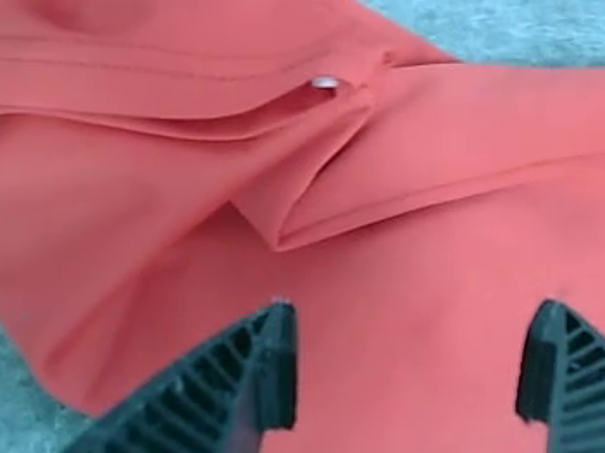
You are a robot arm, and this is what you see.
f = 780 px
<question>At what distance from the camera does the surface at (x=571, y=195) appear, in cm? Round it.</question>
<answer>22 centimeters</answer>
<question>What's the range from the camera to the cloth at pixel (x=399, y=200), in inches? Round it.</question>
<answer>8 inches</answer>
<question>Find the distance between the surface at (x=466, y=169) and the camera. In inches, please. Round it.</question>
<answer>8 inches</answer>
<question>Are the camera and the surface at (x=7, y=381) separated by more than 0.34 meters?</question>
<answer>no</answer>
